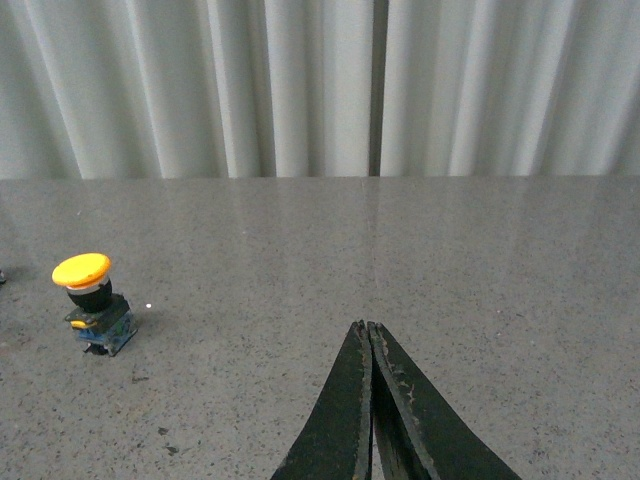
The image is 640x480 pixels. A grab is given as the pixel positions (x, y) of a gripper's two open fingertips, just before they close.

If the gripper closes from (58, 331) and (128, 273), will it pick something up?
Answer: Yes

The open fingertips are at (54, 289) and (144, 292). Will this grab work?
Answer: Yes

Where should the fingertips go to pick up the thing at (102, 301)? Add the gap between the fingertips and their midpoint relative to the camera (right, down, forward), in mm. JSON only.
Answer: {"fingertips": [[49, 314], [133, 285]], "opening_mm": 60, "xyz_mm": [-175, 42, 305]}

